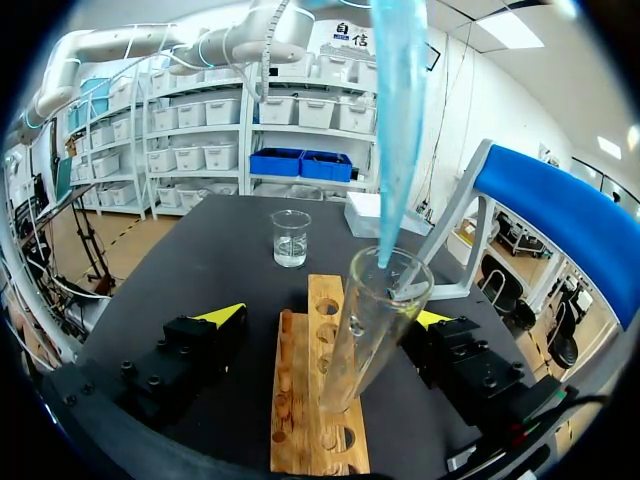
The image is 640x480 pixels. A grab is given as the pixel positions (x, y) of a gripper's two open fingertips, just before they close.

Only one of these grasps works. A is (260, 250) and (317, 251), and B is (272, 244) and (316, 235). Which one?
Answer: B

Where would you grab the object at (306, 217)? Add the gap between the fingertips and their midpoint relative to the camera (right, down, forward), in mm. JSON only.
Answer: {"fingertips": [[264, 233], [315, 235]], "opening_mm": 87, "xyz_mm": [-58, 1, 355]}

